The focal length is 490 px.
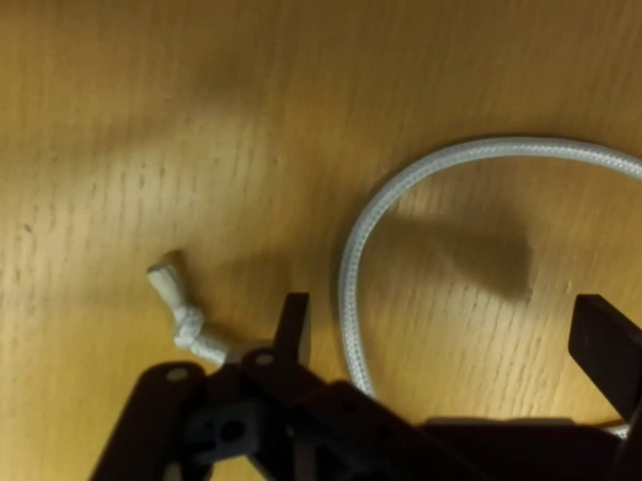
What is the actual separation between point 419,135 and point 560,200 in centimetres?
5.6

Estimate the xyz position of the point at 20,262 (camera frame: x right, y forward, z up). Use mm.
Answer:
(-90, 153, -7)

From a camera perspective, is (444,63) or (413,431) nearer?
(413,431)

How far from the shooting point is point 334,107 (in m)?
0.148

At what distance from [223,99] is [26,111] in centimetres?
5.4

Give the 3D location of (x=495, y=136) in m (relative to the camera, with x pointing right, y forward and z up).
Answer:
(0.056, 0.154, 0.033)

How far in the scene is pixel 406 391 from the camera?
180 millimetres

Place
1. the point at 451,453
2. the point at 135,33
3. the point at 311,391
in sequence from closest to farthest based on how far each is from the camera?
the point at 451,453, the point at 311,391, the point at 135,33

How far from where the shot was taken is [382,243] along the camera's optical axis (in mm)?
162

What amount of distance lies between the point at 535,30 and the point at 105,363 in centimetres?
17.2

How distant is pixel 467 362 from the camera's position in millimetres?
178

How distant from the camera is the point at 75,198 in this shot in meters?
0.149

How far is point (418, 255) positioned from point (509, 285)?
0.118ft

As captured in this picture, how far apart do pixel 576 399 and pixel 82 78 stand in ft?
0.663

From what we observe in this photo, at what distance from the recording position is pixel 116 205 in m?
0.150

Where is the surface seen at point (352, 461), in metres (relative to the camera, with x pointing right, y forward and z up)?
(0.005, 0.082, -0.037)

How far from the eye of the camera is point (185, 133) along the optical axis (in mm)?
146

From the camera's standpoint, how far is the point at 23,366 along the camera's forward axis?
16.3 cm

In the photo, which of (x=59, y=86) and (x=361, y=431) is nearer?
(x=361, y=431)

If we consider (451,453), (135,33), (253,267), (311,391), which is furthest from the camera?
(253,267)

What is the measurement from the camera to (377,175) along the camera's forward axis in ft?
0.506

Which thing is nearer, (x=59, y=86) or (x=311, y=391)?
(x=311, y=391)

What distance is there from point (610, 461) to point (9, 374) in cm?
17.0
